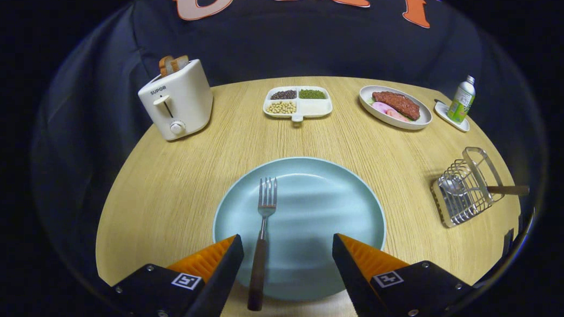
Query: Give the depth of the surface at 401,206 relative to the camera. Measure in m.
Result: ~0.202m
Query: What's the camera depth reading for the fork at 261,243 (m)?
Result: ~0.166m
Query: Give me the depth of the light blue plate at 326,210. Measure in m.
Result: ~0.209m
